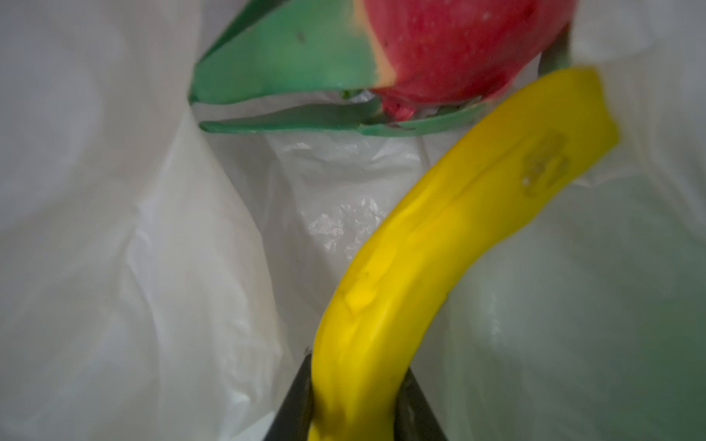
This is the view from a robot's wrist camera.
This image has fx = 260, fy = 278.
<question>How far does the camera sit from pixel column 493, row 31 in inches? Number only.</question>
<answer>2.5</answer>
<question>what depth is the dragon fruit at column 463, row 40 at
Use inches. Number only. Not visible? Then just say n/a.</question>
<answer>2.5</answer>
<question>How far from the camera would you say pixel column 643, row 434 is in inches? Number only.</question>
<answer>4.7</answer>
